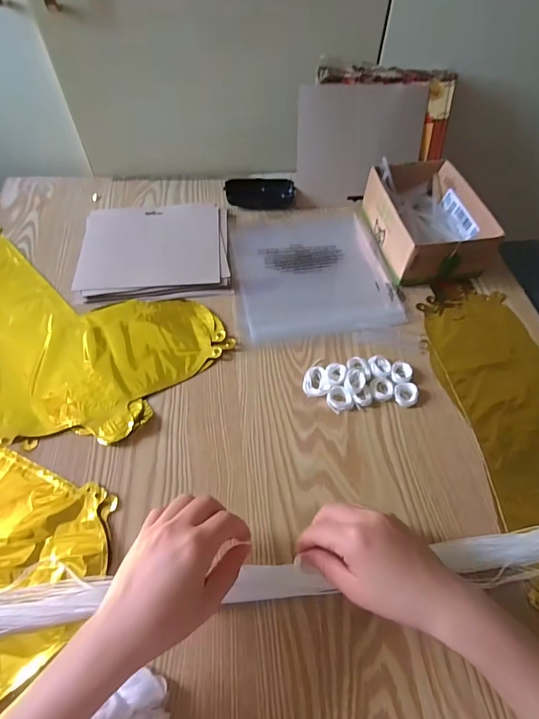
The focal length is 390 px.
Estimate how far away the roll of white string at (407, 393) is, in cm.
43.6
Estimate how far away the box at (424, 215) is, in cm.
56.5
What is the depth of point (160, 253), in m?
0.554
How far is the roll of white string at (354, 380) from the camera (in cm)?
43.7
